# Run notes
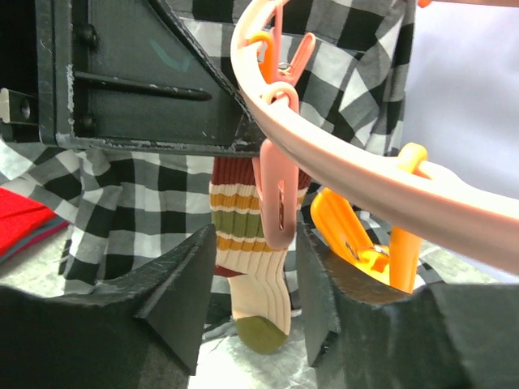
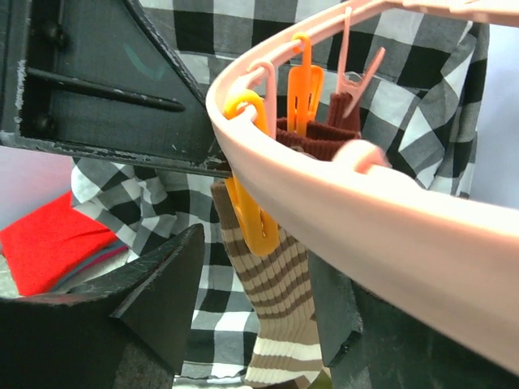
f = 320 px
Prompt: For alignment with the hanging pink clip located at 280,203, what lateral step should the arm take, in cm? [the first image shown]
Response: right: 1.1 cm

